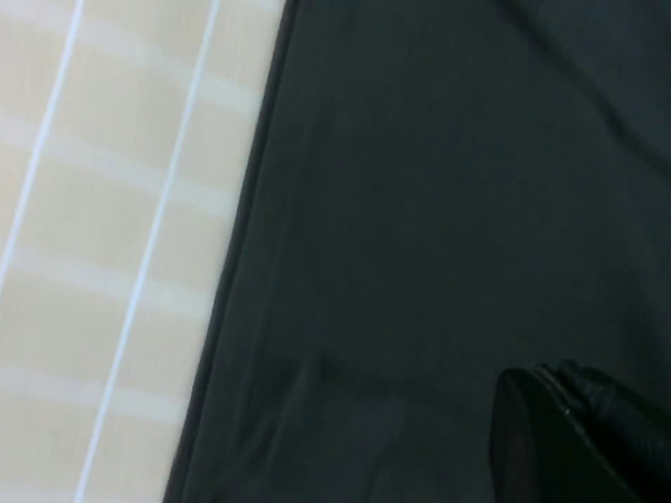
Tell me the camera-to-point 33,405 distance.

I'd say 22.9cm.

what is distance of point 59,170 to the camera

22.9cm.

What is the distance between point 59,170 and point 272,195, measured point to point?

That's roughly 8.2cm.

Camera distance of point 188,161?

Around 24.7cm.

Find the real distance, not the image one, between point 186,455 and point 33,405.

I'd say 6.1cm.

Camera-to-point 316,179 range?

Approximately 26.5cm.

